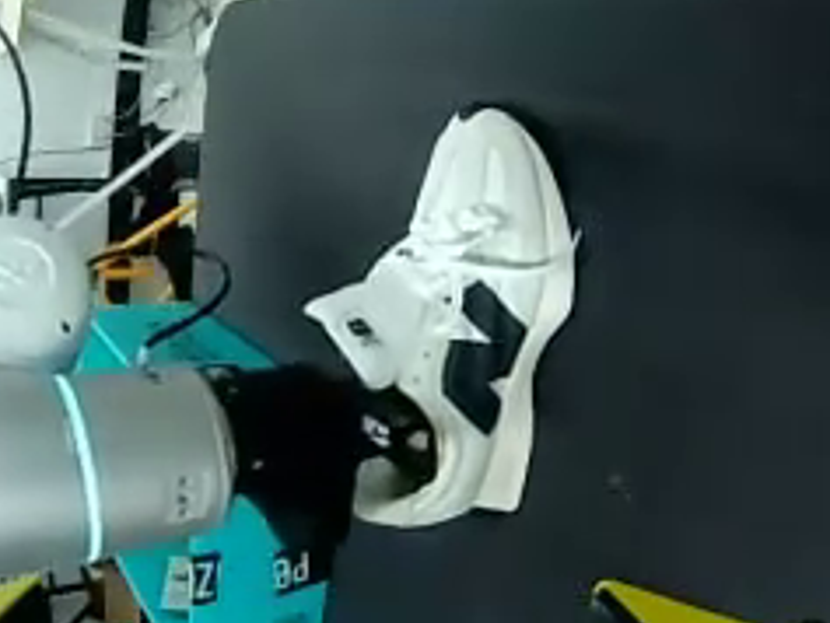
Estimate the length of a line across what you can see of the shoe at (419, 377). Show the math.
True size ≈ 28.5 cm
Edge pixels: (381, 524), (490, 111)
Size in pixels = √((490 - 381)² + (524 - 111)²) = 427 px
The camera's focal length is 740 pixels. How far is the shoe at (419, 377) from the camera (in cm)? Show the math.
Depth = focal length · true size / size in pixels = 740 · 28.5 / 427 = 49.4 cm
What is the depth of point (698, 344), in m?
0.383
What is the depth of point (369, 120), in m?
0.635
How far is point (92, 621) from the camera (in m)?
3.648
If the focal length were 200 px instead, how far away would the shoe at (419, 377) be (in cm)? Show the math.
Depth = focal length · true size / size in pixels = 200 · 28.5 / 427 = 13.3 cm
